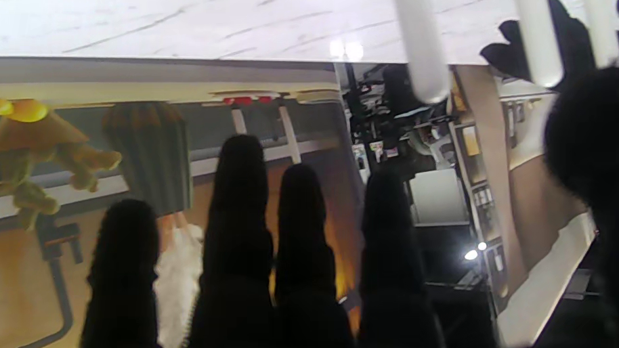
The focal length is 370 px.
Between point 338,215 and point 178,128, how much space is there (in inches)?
17.06

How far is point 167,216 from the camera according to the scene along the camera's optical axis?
61.3 centimetres

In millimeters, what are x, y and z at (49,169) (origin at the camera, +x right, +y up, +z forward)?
(-345, 6, 498)

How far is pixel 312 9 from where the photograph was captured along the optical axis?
0.306 metres

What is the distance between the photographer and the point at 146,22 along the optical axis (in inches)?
10.70

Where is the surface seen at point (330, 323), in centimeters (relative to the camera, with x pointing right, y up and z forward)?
(0.5, -3.6, 8.8)

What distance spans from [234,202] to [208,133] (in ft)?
1.923

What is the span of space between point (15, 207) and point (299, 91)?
0.548 meters

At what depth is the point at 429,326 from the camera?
0.299 feet

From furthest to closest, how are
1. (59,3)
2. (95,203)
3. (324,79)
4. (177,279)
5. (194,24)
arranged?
(324,79), (177,279), (95,203), (194,24), (59,3)

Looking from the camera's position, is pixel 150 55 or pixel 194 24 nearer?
pixel 194 24

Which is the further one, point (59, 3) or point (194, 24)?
point (194, 24)

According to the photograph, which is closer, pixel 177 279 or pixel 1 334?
pixel 1 334

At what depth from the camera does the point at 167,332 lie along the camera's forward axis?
0.598 metres

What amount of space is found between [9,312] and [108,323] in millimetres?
489

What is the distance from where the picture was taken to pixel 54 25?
25.0 cm

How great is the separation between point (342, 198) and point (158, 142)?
1.506ft

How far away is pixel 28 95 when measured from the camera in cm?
46.7

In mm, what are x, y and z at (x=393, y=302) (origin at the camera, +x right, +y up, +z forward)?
(22, -34, 97)

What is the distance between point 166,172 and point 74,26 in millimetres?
376

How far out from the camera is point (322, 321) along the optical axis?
0.088 metres

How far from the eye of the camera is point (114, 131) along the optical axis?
0.558 meters

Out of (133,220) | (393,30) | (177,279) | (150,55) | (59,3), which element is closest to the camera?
(133,220)
